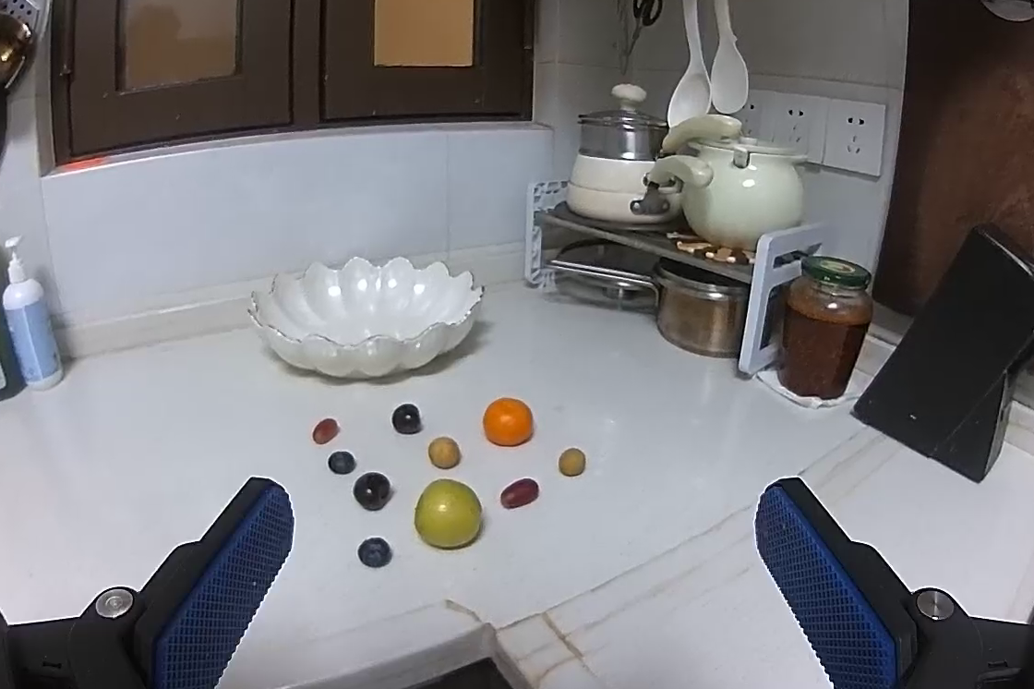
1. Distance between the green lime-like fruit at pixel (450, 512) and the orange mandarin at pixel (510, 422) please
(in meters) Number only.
0.138
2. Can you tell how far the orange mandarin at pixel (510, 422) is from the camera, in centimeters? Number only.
48.8
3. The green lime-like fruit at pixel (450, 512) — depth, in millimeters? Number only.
360
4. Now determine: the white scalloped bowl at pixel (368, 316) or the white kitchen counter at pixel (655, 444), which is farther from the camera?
white scalloped bowl
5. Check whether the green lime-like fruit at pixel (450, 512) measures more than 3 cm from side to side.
Yes
